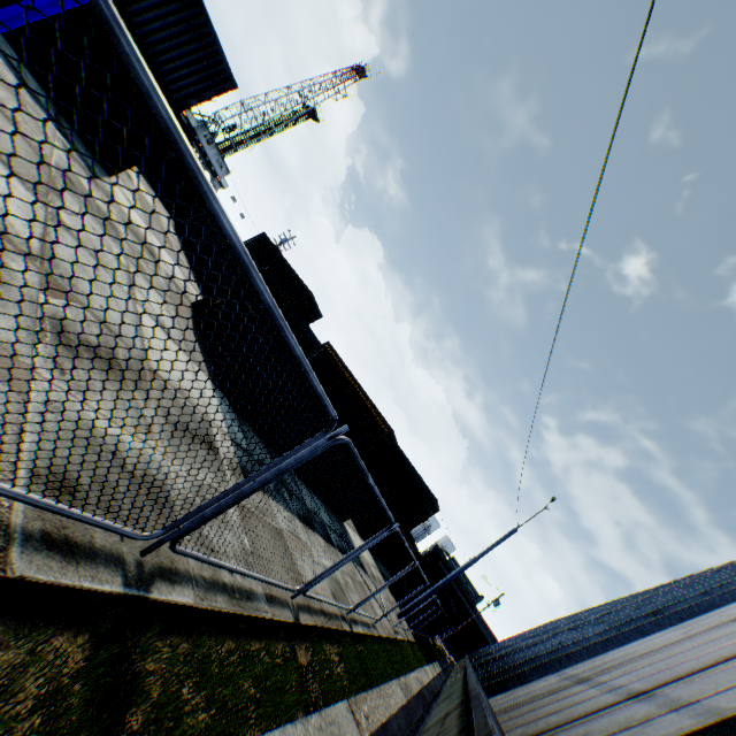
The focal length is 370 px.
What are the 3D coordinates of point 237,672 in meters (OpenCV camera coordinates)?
(-1.38, 3.21, 3.88)

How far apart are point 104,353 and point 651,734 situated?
19.8ft

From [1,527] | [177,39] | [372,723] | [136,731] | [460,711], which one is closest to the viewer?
[1,527]

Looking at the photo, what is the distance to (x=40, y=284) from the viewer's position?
4.36m

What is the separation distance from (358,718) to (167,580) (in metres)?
3.22

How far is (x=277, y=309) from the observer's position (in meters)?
2.41

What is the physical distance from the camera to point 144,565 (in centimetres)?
335

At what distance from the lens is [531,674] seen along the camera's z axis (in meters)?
4.47

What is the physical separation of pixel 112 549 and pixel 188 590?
1.04m

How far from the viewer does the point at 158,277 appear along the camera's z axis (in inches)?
412

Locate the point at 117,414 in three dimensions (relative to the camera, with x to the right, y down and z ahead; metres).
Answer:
(-2.97, 0.55, 4.36)

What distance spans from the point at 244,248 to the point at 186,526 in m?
2.76

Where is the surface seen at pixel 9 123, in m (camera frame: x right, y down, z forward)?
(-6.15, -4.20, 6.32)

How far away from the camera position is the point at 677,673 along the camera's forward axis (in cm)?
237

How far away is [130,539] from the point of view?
133 inches

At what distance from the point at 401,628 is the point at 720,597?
16711 mm

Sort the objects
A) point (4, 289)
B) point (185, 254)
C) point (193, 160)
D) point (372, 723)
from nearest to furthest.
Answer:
point (193, 160), point (4, 289), point (372, 723), point (185, 254)

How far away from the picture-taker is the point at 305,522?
421 inches

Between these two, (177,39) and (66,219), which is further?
(177,39)

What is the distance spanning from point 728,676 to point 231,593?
4.56m

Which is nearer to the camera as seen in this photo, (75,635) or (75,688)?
(75,688)

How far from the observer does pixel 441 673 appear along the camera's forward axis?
17453 mm

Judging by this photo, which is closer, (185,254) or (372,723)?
(372,723)
